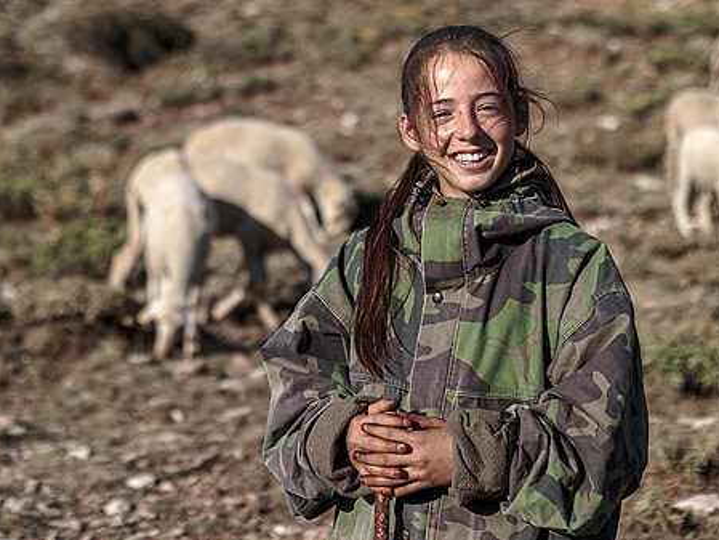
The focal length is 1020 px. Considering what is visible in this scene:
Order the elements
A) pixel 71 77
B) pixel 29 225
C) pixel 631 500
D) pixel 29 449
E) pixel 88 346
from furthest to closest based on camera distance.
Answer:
1. pixel 71 77
2. pixel 29 225
3. pixel 88 346
4. pixel 29 449
5. pixel 631 500

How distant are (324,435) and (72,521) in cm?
297

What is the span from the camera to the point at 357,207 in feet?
34.5

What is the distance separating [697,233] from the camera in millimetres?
9030

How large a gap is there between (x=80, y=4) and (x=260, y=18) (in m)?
7.86

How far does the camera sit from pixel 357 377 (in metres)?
1.83

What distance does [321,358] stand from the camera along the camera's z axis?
1.86 m

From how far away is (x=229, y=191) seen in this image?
26.0ft

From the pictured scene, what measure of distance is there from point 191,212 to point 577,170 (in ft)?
17.7

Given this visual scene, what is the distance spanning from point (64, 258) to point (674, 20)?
13.1m

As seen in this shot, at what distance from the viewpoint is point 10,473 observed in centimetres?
476

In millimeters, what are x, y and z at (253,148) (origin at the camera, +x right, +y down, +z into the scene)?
(-1046, -1205, 10025)

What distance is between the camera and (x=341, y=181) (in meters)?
10.2

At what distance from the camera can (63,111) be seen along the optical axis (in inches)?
615

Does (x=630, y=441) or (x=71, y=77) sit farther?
(x=71, y=77)

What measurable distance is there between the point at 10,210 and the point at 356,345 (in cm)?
917

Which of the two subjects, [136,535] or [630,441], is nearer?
[630,441]

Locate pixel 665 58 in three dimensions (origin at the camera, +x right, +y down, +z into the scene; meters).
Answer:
(4.44, -3.07, 15.00)

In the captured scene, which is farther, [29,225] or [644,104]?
[644,104]

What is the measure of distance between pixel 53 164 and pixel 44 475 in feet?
26.0

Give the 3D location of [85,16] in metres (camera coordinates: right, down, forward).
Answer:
(-6.09, -5.63, 22.37)

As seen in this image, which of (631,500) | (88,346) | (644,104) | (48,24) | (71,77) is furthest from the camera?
(48,24)

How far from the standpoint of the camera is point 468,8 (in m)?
24.3
